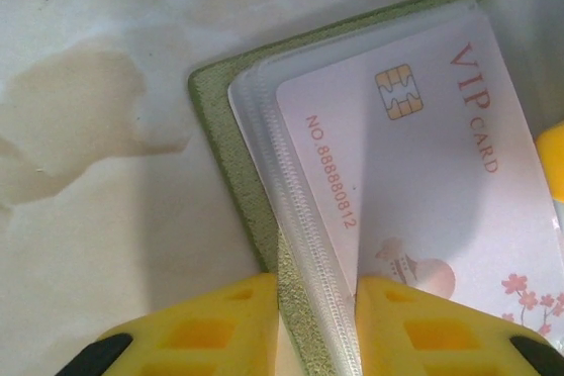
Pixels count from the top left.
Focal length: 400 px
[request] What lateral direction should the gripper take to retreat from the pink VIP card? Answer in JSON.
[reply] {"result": "left"}
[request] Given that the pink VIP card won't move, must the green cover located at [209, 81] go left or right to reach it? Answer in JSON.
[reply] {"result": "right"}
